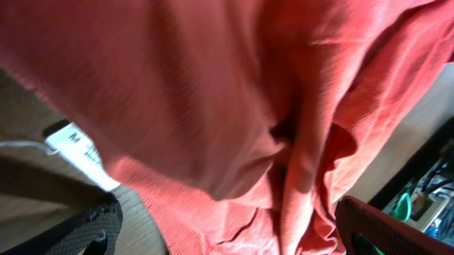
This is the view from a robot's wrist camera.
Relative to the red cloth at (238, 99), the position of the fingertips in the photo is lower.
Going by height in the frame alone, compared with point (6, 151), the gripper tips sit lower.
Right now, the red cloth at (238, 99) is 5.0 centimetres from the gripper tips.
